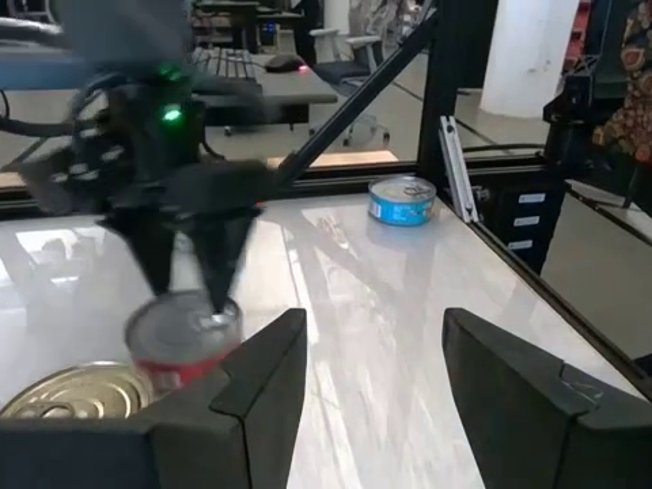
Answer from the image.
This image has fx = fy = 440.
Input: Across the image, toward the red-sided tin at (179, 337), which way does the blue-sided tin at (401, 194) need to go? Left or right?
Output: left
Input: Toward the blue-sided tin at (401, 194) in the image: is the red-sided tin at (179, 337) moved up or down?
Output: up
Input: I'm curious, is the blue-sided tin at (401, 194) wider than 5.6 in? (yes/no)
Output: no
